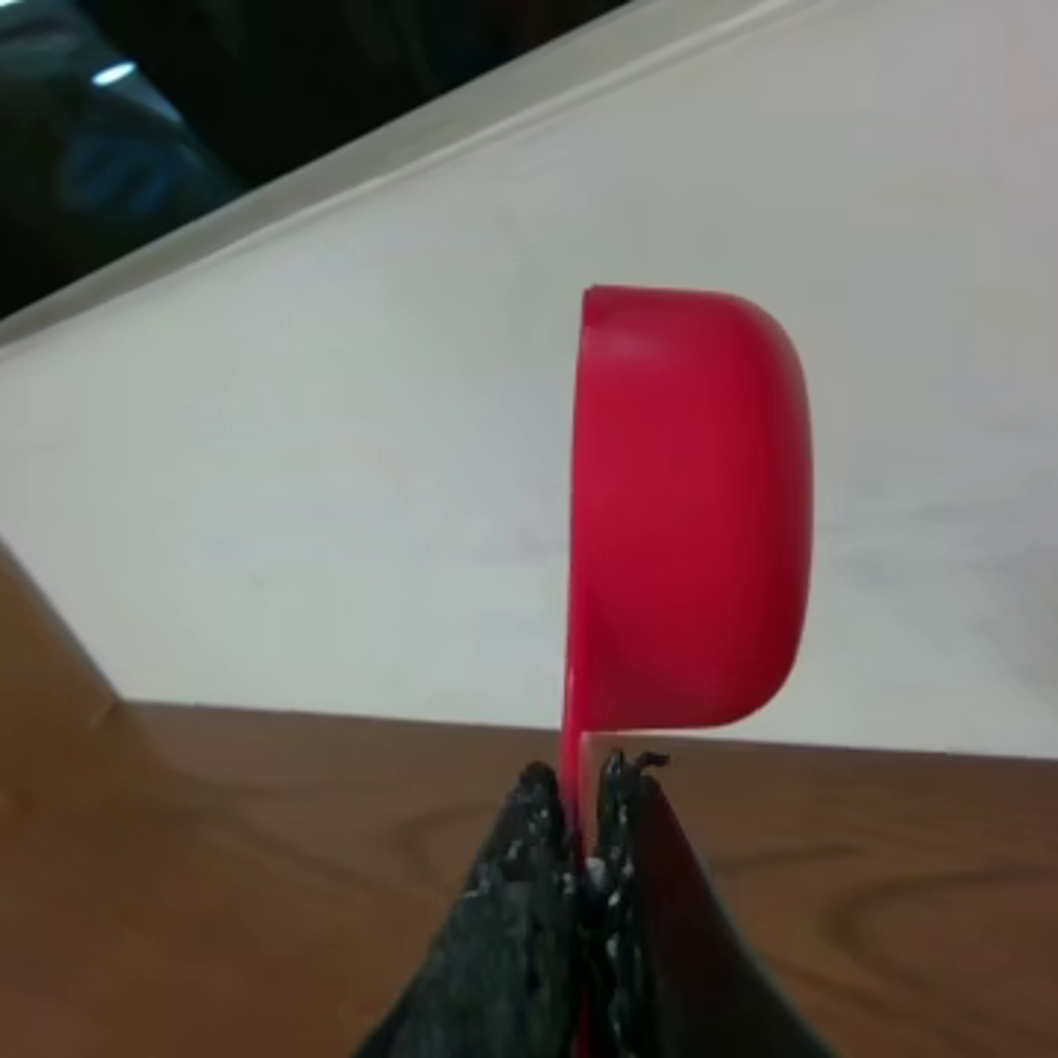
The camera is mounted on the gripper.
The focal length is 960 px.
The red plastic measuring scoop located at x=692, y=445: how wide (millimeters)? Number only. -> 25
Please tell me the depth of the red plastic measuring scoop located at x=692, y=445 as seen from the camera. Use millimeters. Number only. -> 94
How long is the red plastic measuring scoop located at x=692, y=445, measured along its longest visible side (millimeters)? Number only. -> 47
